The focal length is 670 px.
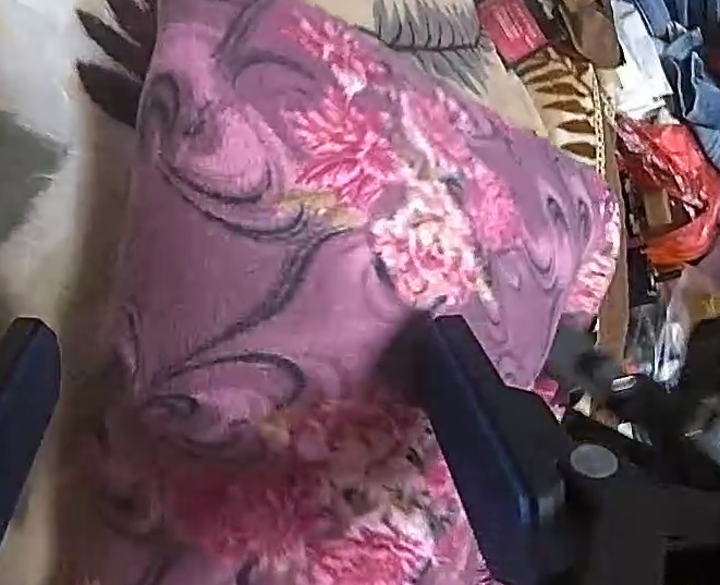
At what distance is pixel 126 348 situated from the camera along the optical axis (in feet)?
0.415

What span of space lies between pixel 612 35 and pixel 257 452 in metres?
0.498

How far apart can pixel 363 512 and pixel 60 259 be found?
85 millimetres

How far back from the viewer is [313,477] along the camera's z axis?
12.3 centimetres

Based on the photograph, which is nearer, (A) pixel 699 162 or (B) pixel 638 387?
(B) pixel 638 387

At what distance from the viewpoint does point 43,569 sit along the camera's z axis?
0.412ft

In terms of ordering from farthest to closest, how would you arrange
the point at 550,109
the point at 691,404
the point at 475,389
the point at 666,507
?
1. the point at 550,109
2. the point at 691,404
3. the point at 475,389
4. the point at 666,507

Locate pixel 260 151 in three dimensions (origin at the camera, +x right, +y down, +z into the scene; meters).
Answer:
(-0.018, -0.026, 0.122)

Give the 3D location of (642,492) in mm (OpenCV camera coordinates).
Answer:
(39, 29, 84)

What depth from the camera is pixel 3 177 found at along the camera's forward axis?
0.130m

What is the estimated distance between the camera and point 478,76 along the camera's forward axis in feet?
1.245

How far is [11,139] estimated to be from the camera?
132 millimetres

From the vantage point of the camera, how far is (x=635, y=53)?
0.582 meters

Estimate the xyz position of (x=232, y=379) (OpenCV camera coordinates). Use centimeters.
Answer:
(-2.3, 1.6, 12.1)

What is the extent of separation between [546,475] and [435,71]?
26.7 cm

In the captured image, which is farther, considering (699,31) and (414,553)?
(699,31)

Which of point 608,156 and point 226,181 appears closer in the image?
point 226,181

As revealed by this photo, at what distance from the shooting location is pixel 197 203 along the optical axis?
0.121 m

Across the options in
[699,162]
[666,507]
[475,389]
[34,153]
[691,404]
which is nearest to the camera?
[666,507]

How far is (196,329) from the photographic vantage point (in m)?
0.122

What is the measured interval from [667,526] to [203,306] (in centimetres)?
8.7

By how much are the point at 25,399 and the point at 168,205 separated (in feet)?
0.153

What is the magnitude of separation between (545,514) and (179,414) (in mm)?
68
